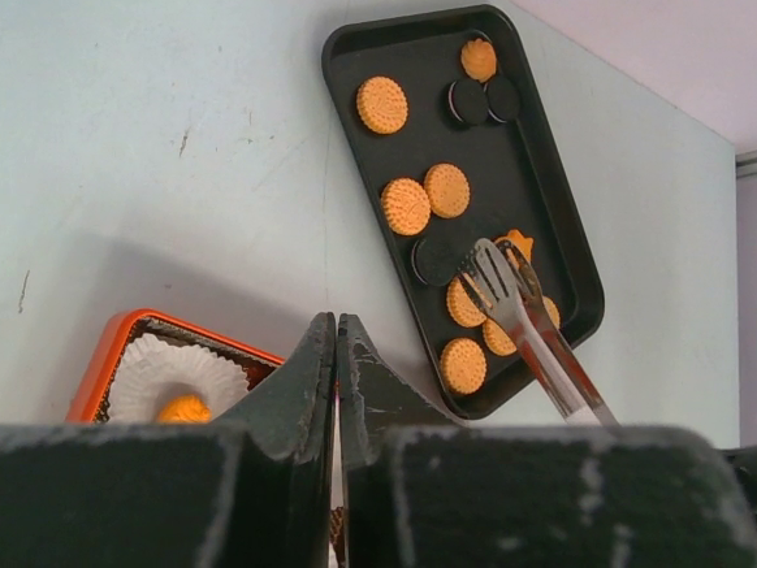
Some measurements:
**Question:** Could you work out how far sideways the hand needs to shift to line up with the black tray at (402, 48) in mm? Answer in a sentence.
**Answer:** With respect to the gripper tips, the lateral displacement of the black tray is 57 mm to the right.

**Question:** How far in front of the end effector tip, along its axis, is the black tray in mm? Answer in a sentence.
**Answer:** Along the tool axis, the black tray sits beyond the tool tip by 382 mm.

